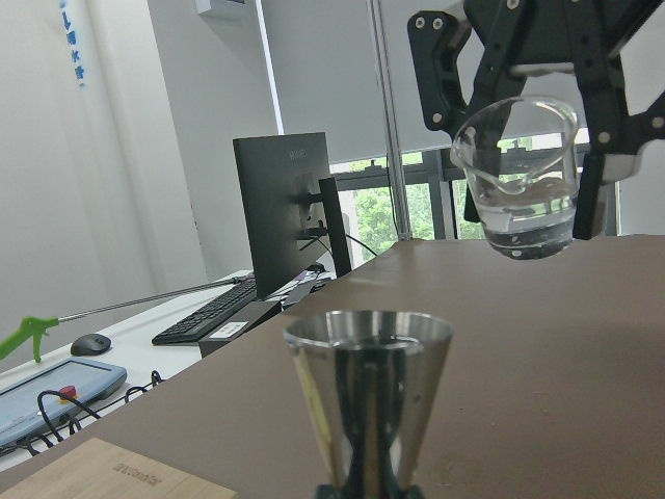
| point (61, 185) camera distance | 2.57 m |
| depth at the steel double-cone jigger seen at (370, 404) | 0.11 m |
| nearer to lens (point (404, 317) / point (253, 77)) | point (404, 317) |
